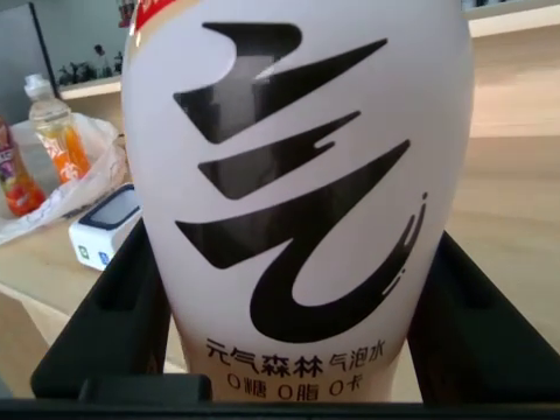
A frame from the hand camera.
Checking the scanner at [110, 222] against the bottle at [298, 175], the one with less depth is the bottle.
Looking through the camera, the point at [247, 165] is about 60 mm away.
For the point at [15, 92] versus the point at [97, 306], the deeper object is the point at [15, 92].
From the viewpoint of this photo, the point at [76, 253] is 527 mm away.
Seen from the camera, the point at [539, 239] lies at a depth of 348 mm.
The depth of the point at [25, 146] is 739 mm.
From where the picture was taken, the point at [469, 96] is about 68 mm away.
